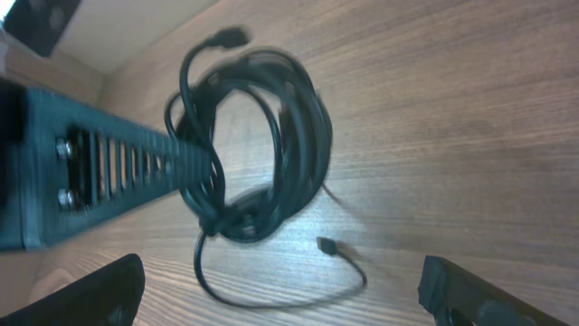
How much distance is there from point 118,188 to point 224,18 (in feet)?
1.675

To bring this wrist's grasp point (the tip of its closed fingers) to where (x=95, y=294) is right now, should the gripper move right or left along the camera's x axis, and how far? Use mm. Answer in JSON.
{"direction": "left", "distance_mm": 46}

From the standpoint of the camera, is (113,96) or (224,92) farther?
(113,96)

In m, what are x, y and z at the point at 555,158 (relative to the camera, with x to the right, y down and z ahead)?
(0.189, -0.003, 0.204)

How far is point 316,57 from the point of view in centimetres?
37.6

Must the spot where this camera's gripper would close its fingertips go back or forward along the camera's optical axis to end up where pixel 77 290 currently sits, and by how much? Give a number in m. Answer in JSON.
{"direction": "back", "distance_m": 0.028}

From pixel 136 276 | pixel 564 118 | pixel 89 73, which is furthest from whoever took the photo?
pixel 89 73

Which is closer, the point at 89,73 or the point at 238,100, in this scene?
the point at 238,100

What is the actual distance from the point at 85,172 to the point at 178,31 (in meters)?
0.636

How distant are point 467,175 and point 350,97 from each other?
0.143m

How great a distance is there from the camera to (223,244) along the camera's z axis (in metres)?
0.367

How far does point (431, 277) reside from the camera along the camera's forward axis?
0.090 metres

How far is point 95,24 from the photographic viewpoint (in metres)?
0.690

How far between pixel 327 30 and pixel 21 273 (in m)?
0.864

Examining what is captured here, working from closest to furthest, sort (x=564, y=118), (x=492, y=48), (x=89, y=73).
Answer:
(x=564, y=118) → (x=492, y=48) → (x=89, y=73)

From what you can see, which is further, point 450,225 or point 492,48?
point 492,48

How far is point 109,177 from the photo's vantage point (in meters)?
0.132

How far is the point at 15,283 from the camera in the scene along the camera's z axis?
0.681 metres

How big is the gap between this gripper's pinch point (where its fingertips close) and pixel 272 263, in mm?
233

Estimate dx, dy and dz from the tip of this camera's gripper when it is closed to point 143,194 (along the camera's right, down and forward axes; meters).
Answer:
(-0.067, -0.020, 0.042)

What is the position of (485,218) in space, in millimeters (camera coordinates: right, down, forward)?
(148, 42, 217)

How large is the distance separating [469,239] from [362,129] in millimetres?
138

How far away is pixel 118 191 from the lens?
13.2cm

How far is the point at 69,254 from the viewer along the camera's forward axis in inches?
25.03

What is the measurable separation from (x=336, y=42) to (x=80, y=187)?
1.063 ft

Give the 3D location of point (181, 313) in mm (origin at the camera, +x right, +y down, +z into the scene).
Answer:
(-135, 193, 373)

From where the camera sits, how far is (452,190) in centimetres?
23.5
